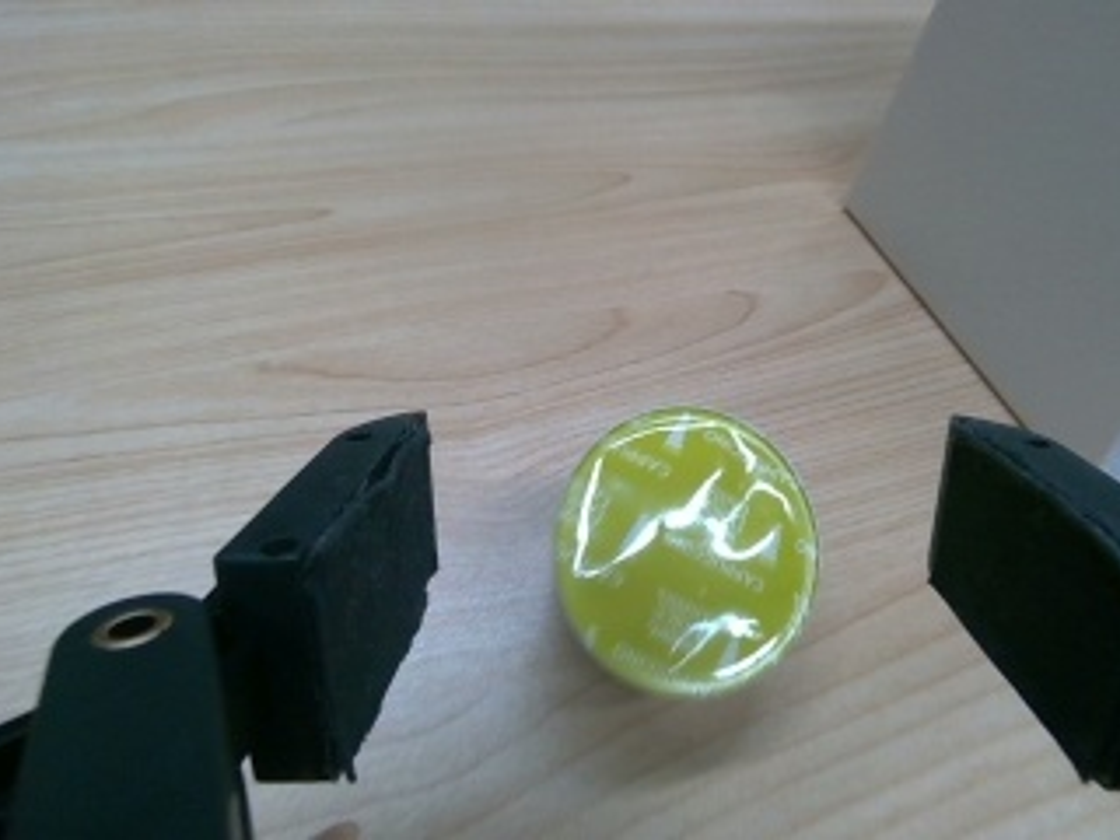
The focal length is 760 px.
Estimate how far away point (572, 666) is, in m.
0.16
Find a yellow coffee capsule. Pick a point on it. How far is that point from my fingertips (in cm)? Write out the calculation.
Where the fingertips would meet: pixel (674, 471), depth ≈ 11.4 cm
Yellow coffee capsule: pixel (687, 551), depth ≈ 13.6 cm
Forward = object depth - fingertip depth = 13.6 - 11.4 = 2.2 cm
Right of the fingertips ≈ 0.4 cm
Down from the fingertips ≈ 1.6 cm
Straight-line distance = √(forward² + right² + down²) = √(2.2² + 0.4² + 1.6²) = 2.7 cm
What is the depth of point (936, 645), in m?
0.17
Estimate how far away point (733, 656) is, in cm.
13.0
